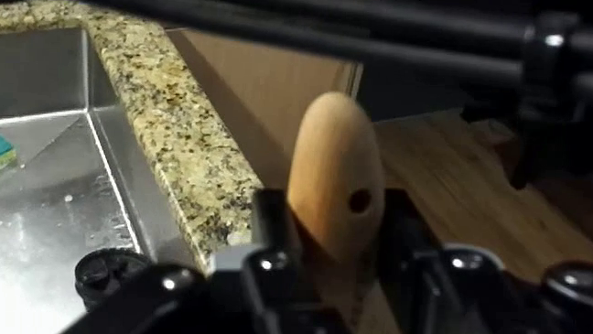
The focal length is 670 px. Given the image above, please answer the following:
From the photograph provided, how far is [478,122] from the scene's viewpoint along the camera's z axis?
241.2cm

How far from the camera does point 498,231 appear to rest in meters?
1.975

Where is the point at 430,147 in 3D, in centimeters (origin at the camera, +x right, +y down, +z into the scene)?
(43.1, -6.2, 225.9)

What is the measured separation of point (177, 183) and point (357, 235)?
482 mm

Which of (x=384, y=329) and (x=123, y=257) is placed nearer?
(x=123, y=257)

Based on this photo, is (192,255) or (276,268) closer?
(276,268)

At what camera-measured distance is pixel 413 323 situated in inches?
5.82

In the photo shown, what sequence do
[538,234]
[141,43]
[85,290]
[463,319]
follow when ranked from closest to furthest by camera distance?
[463,319] → [85,290] → [141,43] → [538,234]

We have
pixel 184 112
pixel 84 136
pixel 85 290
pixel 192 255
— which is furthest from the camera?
pixel 84 136

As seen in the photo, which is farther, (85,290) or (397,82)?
(397,82)

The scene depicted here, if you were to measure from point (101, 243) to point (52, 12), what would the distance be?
12.73 inches

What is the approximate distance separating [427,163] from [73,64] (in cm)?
149.1

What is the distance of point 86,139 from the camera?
2.933 ft

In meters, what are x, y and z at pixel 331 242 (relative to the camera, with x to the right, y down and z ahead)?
(0.008, 0.018, 0.160)

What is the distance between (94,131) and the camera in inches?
35.73

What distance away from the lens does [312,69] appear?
1411 millimetres

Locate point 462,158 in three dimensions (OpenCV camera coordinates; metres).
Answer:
(0.525, -0.026, 2.231)

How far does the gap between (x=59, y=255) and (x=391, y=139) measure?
1651 mm

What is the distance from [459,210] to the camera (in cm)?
202.1

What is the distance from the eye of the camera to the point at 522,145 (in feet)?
7.633

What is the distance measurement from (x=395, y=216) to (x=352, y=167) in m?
0.017

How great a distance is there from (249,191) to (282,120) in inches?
33.58

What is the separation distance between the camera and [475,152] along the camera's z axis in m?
2.269
